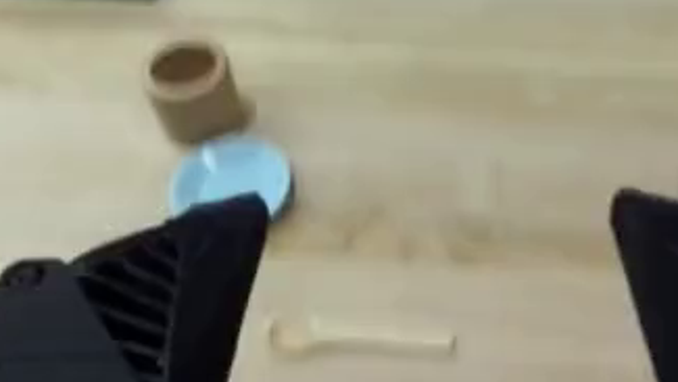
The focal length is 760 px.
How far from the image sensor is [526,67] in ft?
1.875

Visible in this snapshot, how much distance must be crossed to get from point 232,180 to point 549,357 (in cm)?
23.9

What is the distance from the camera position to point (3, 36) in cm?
64.9

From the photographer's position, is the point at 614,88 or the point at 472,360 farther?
the point at 614,88

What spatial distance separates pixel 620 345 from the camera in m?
0.434

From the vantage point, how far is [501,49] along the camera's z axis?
58.6cm

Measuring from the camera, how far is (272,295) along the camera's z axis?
480 millimetres

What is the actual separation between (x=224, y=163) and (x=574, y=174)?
241mm

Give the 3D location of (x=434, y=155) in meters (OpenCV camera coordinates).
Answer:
(0.068, -0.025, 0.531)

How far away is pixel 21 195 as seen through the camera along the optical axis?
54.8 centimetres

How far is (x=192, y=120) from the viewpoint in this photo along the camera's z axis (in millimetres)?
530

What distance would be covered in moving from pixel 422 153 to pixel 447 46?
0.110 m

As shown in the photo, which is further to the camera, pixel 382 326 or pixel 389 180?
pixel 389 180

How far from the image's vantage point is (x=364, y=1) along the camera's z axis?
63.6 centimetres

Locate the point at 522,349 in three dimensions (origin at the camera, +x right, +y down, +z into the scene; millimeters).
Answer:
(107, 93, 441)

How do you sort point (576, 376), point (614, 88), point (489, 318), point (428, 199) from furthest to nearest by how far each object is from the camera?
point (614, 88), point (428, 199), point (489, 318), point (576, 376)

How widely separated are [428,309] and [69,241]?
238 millimetres

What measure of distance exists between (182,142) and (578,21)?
32.3 cm

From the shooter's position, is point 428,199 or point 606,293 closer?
point 606,293

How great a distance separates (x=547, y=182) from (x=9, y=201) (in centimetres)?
36.4

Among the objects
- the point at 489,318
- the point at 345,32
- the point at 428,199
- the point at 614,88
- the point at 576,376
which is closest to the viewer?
the point at 576,376

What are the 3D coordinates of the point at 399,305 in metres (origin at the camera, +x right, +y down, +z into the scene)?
(0.037, 0.070, 0.466)

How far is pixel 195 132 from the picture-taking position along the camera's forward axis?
542 millimetres
